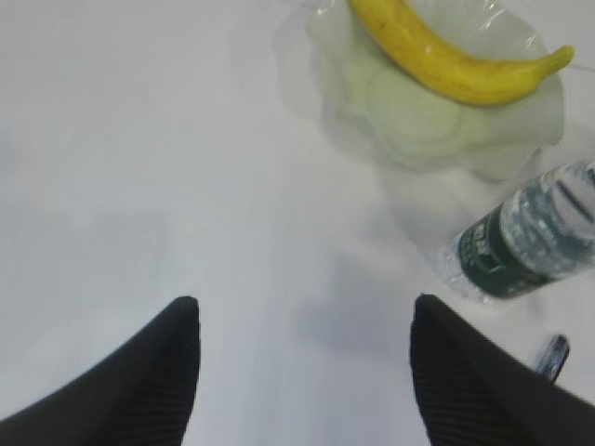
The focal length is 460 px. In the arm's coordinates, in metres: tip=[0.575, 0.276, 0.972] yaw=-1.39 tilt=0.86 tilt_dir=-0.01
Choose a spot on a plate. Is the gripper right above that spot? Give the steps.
Plate: pixel (419, 130)
Spot straight below the gripper: (233, 395)
Gap right in the image: about 0.147 m
Gap up in the image: about 0.219 m
Image right, in the arm's axes = (cos(yaw), sin(yaw)) = (cos(-1.39), sin(-1.39)) = (0.180, -0.984)
Image up, in the arm's axes = (-sin(yaw), cos(yaw)) = (0.984, 0.180)
Move = gap right * image right + gap up * image up = 0.147 * (0.180, -0.984) + 0.219 * (0.984, 0.180) = (0.242, -0.105) m
New position = tip + move = (0.575, 0.276) + (0.242, -0.105) = (0.817, 0.171) m
Length of the move = sqrt(0.242^2 + (-0.105)^2) = 0.264 m
Lined up (within 0.02 m)? 0.264 >= 0.02, so no
